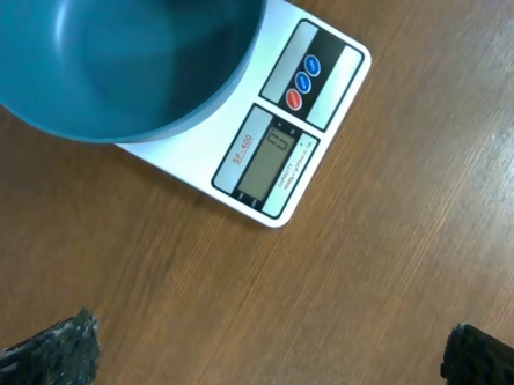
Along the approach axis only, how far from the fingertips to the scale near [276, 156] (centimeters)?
Roughly 19.2 centimeters ahead of the tips.
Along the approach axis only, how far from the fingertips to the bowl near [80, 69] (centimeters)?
Roughly 20.1 centimeters ahead of the tips.
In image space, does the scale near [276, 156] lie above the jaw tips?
Yes.
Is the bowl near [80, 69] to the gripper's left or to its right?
Hmm, left.
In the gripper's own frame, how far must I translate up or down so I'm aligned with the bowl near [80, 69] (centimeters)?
Move the gripper 4.5 centimeters up.
